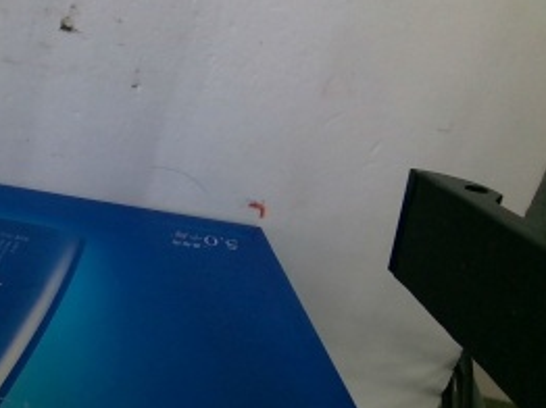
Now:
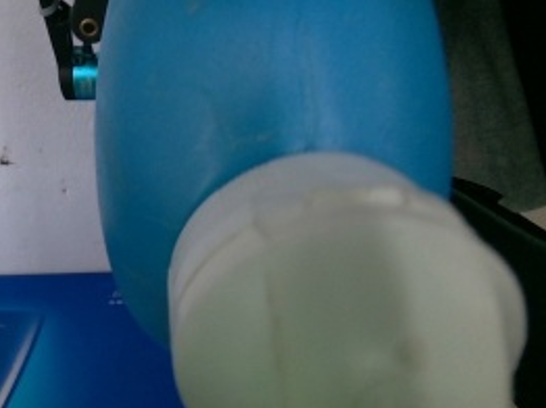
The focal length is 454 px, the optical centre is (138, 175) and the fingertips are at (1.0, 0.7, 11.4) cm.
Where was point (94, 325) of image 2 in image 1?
[158, 263]
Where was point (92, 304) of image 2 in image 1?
[150, 240]
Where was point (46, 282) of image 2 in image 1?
[82, 206]
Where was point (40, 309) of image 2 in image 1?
[80, 231]
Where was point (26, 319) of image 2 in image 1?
[60, 238]
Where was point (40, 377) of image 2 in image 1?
[82, 307]
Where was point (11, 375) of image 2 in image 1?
[44, 299]
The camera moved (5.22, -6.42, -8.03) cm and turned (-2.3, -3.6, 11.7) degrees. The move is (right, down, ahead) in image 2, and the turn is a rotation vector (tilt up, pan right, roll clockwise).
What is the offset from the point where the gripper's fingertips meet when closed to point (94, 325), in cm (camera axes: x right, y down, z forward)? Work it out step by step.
In image 1: (158, 263)
Lens distortion: small
Without the rotation = (158, 263) rotated by (2.3, 3.6, -11.7) degrees = (202, 236)
Parallax in x = 202 - 94 = 108 px
Pixels from centre = 202 - 138 = 64 px
Depth = (focal length · move right - pixels from centre · move ahead) / parallax = (454 · 5.22 - 64 · (-8.03)) / 108 = (2369.88 - (-513.92)) / 108 = 2883.8 / 108 = 26.7 cm
Right of the camera = (x - centre x) · depth / focal length = (94 - 138) · 26.7 / 454 = -2.6 cm
Down from the camera = (y - centre y) · depth / focal length = (325 - 175) · 26.7 / 454 = 8.8 cm
From the fingertips = (right, down, depth) - fingertips = (-2.6, 8.8, 26.7) - (1.0, 0.7, 11.4) = (-3.6, 8.1, 15.3) cm
Would the fingertips close on that exact spot? no
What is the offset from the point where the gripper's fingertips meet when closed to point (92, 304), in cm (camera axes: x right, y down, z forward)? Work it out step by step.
In image 1: (150, 240)
Lens distortion: small
Without the rotation = (150, 240) rotated by (2.3, 3.6, -11.7) degrees = (189, 215)
Parallax in x = 189 - 92 = 97 px
Pixels from centre = 189 - 138 = 51 px
Depth = (focal length · move right - pixels from centre · move ahead) / parallax = (454 · 5.22 - 51 · (-8.03)) / 97 = (2369.88 - (-409.53)) / 97 = 2779.41 / 97 = 28.7 cm
Right of the camera = (x - centre x) · depth / focal length = (92 - 138) · 28.7 / 454 = -2.9 cm
Down from the camera = (y - centre y) · depth / focal length = (304 - 175) · 28.7 / 454 = 8.2 cm
From the fingertips = (right, down, depth) - fingertips = (-2.9, 8.2, 28.7) - (1.0, 0.7, 11.4) = (-3.9, 7.5, 17.3) cm
Would the fingertips close on that exact spot? no
